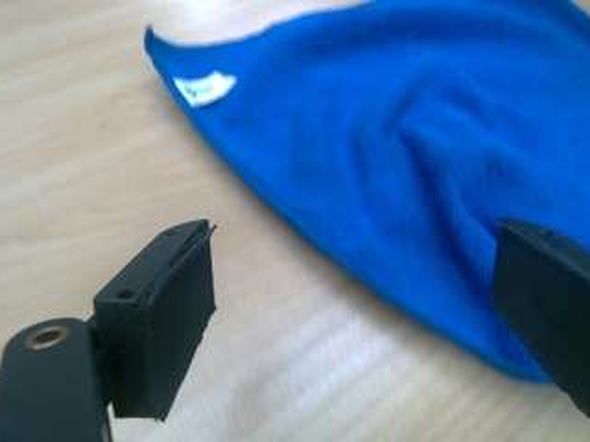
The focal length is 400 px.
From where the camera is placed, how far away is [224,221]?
0.185 metres

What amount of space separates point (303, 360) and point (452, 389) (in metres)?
0.056

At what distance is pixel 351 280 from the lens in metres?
0.169

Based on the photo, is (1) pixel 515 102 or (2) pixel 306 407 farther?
(1) pixel 515 102

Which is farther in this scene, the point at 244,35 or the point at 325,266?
the point at 244,35

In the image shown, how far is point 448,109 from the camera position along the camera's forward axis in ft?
0.737

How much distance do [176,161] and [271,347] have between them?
0.355ft

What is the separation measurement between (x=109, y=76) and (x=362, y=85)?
0.153 meters

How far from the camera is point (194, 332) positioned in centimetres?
8.5

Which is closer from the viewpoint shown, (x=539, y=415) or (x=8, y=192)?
(x=539, y=415)

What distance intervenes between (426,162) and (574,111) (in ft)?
0.379

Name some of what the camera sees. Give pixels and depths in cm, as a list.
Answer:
- cloth (436, 157): 18.8 cm
- tag (205, 89): 22.9 cm

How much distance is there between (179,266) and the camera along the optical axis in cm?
7.9

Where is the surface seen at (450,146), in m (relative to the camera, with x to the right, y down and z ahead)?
(0.075, -0.036, 0.190)

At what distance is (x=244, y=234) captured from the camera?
0.181 meters

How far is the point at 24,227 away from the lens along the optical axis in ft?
0.600

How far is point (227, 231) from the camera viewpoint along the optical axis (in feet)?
0.598

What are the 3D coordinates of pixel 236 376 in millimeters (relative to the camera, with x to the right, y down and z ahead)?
(-21, 57, 146)
